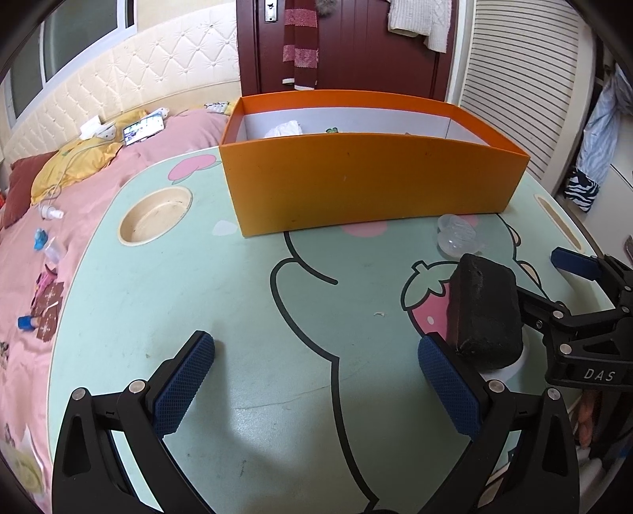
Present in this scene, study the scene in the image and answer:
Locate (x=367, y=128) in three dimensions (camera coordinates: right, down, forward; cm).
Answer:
(5.6, -14.3, 22.2)

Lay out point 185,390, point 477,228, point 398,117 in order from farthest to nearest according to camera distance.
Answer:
point 398,117
point 477,228
point 185,390

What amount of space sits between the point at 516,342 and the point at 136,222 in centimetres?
29.4

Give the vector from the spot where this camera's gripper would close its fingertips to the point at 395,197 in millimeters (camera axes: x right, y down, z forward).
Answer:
(53, -79, 19)

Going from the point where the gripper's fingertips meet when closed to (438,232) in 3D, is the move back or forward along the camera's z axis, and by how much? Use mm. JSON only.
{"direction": "forward", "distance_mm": 32}

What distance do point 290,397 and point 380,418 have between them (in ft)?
0.135

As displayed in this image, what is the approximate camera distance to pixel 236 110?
0.507 feet

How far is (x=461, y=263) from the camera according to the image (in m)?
0.114

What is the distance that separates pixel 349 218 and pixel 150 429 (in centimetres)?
15.3

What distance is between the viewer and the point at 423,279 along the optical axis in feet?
0.448

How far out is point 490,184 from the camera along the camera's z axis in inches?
5.86

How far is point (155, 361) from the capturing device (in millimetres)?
102

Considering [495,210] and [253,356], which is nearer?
[253,356]

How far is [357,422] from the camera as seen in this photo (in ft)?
0.291

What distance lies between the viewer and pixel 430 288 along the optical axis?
0.435 ft

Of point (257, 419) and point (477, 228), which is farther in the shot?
point (477, 228)

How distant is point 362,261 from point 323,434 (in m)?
0.099

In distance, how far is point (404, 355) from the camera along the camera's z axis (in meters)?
0.108

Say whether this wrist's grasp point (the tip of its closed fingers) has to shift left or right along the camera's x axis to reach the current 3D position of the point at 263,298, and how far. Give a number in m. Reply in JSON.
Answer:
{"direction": "left", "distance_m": 0.027}

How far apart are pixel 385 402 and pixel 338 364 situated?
2.9 cm

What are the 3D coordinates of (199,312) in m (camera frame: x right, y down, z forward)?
(-0.063, 0.026, 0.122)

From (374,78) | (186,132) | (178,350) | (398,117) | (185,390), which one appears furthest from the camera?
(374,78)

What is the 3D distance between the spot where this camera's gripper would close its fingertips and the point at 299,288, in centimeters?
2.4

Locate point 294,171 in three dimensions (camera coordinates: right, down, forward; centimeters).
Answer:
(-1.0, -5.0, 12.3)

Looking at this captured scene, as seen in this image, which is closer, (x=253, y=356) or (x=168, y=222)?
(x=253, y=356)

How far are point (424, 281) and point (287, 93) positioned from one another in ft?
0.649

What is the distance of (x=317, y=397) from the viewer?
0.097m
